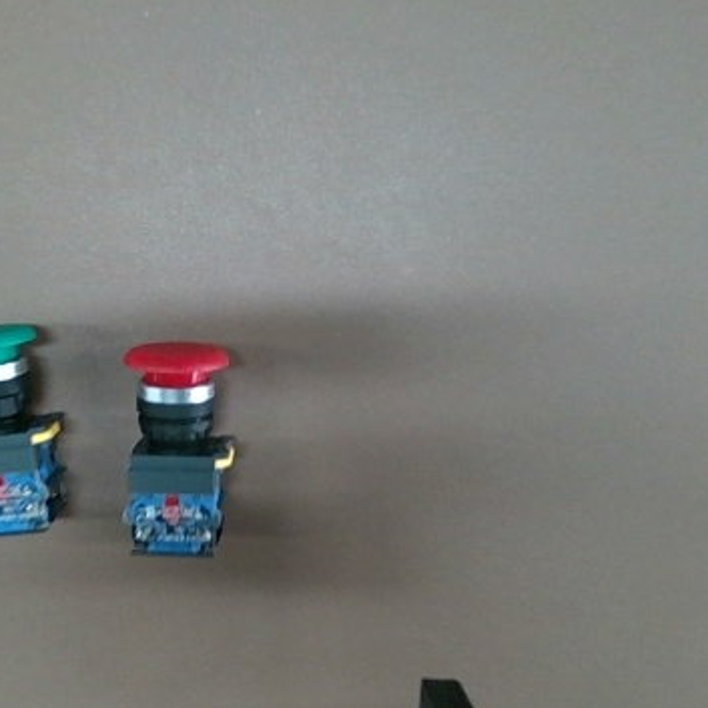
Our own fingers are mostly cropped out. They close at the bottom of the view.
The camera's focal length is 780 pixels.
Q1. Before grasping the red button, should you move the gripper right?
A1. nope

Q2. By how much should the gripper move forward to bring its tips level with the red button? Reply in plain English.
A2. Projected onto the approach axis, the distance from the fingertips to the red button comes to 0.121 metres.

